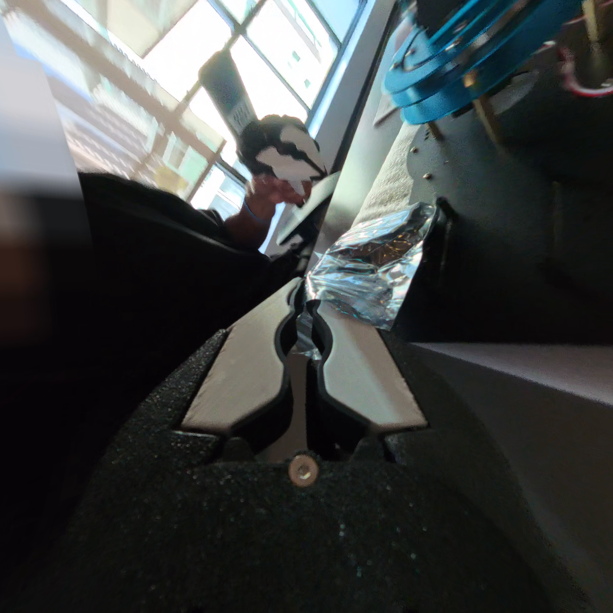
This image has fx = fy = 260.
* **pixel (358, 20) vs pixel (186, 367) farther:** pixel (358, 20)
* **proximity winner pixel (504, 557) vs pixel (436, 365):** pixel (504, 557)
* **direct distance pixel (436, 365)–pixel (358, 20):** 183.4 inches
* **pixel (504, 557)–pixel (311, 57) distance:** 151.3 inches
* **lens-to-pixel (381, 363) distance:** 3.2 inches
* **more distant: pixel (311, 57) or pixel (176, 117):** pixel (311, 57)
